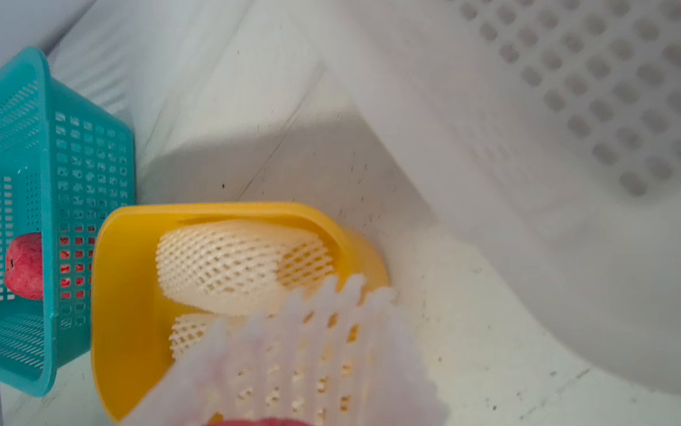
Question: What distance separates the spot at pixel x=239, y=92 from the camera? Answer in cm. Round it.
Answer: Roughly 31cm.

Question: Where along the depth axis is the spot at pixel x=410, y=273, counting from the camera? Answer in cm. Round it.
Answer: Roughly 24cm.

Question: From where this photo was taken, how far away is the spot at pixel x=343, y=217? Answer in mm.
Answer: Roughly 263mm.

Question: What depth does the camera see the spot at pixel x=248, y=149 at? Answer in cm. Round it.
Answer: Roughly 30cm.

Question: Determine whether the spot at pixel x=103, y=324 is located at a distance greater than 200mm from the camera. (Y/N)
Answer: Y.

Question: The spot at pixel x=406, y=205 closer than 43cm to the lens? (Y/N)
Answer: Y.

